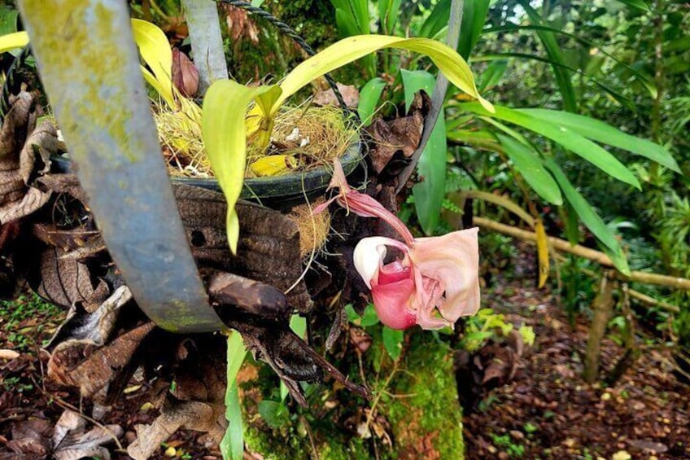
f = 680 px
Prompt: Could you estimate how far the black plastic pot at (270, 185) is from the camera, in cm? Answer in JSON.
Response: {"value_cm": 42.7}

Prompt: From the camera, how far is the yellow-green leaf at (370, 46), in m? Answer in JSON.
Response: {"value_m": 0.443}

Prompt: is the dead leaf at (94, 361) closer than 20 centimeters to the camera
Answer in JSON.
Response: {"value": false}

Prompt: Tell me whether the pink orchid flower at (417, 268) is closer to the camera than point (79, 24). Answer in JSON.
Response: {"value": false}

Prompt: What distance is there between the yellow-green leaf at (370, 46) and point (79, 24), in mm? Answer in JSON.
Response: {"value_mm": 195}

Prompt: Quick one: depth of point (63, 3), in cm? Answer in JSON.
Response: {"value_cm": 30.3}

